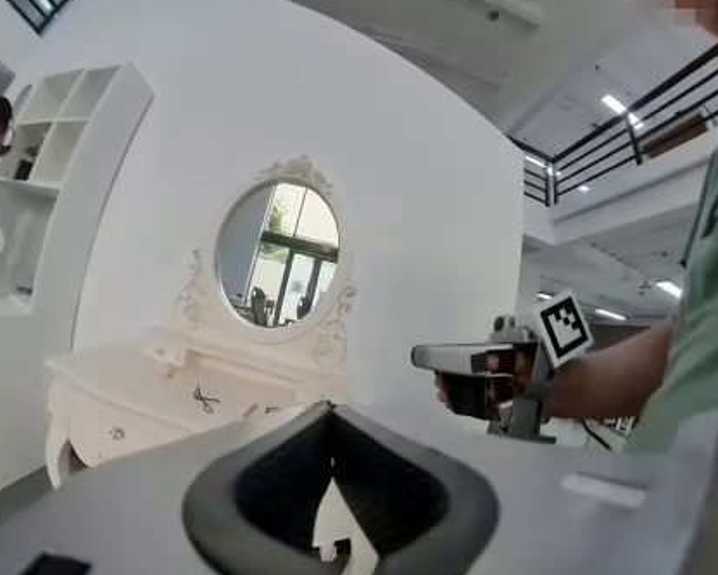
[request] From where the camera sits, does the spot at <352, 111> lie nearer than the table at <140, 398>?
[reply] No
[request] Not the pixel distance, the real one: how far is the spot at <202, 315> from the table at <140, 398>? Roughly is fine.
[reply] 42 cm or so.
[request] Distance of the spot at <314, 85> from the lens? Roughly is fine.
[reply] Roughly 100 cm.
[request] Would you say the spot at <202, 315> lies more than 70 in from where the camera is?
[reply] No
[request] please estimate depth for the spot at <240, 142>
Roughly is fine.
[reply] 93 cm or so.
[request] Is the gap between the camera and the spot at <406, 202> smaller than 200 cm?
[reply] Yes
